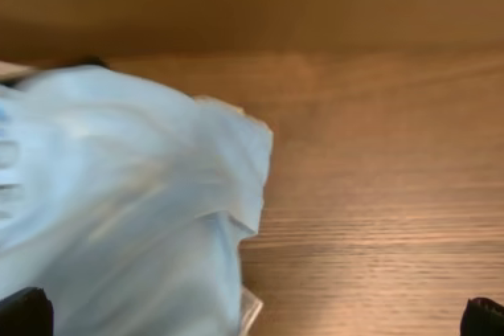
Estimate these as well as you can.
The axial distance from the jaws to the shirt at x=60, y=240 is 7 centimeters.
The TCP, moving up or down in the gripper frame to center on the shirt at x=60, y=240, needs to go 3 centimeters down.
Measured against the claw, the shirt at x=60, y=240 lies left.
